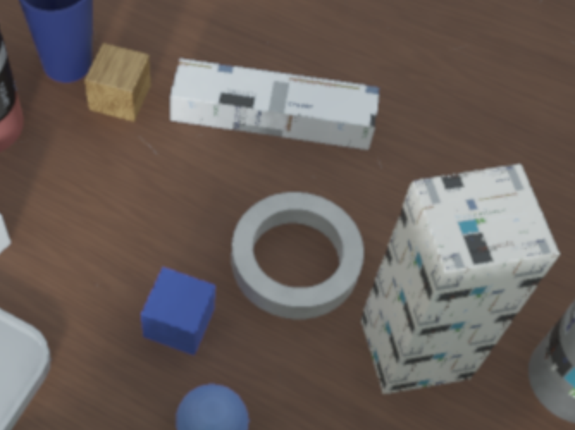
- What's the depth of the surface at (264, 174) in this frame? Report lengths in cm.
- 85.6 cm
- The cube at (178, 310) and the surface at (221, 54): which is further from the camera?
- the surface at (221, 54)
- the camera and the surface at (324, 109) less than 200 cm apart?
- yes
